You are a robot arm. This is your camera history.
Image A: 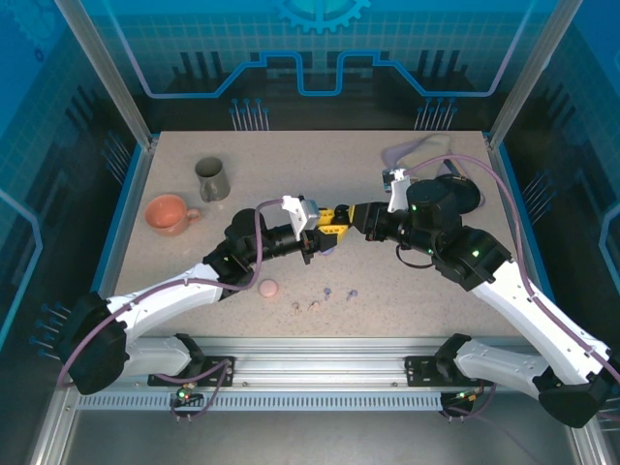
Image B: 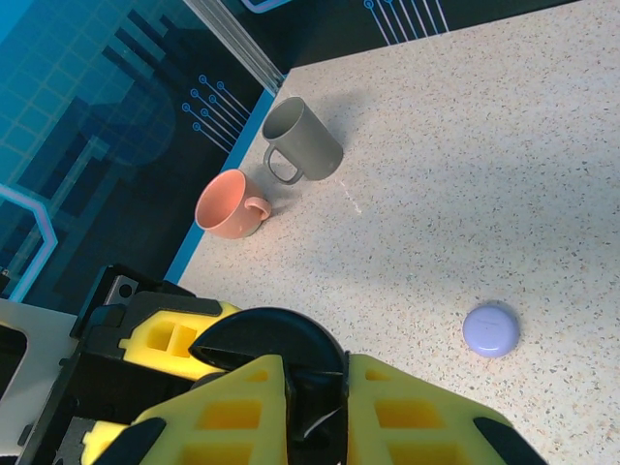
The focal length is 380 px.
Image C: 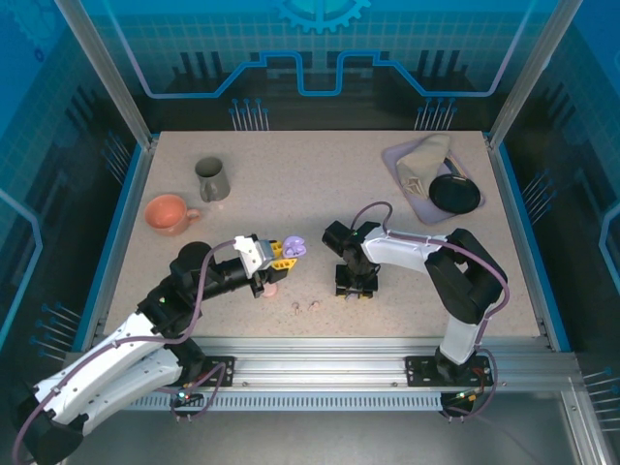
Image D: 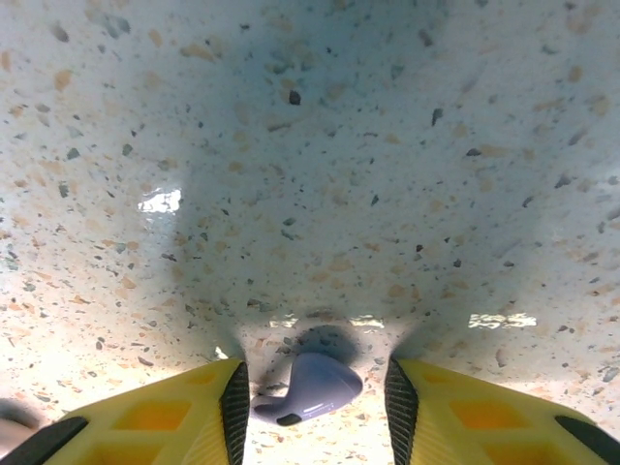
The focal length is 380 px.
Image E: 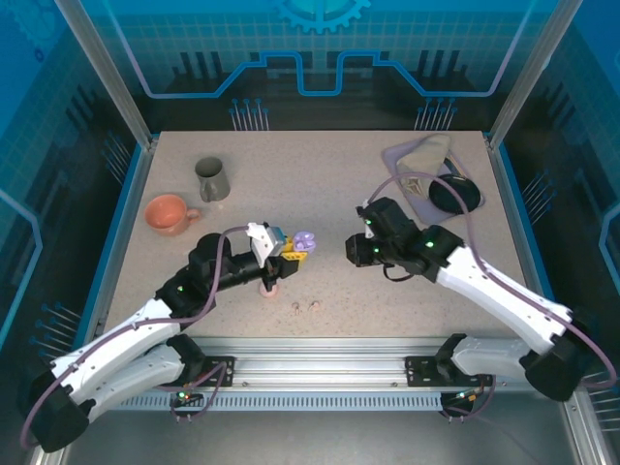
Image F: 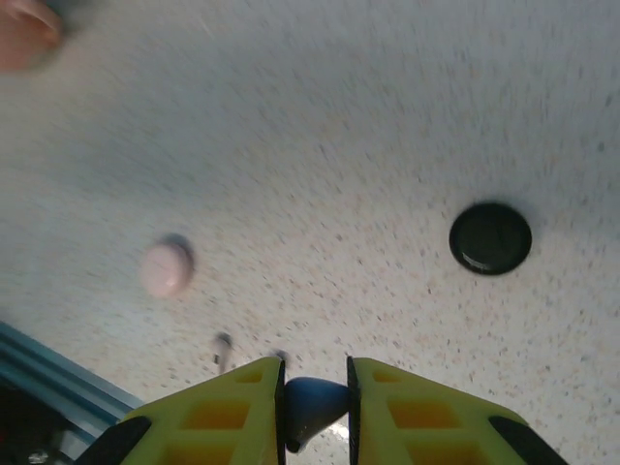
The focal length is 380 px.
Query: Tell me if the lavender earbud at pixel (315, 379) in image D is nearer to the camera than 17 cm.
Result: Yes
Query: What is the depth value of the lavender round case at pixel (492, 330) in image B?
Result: Roughly 35.4 cm from the viewpoint.
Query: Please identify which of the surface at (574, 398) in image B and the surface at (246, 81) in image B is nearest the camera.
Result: Looks like the surface at (574, 398) in image B.
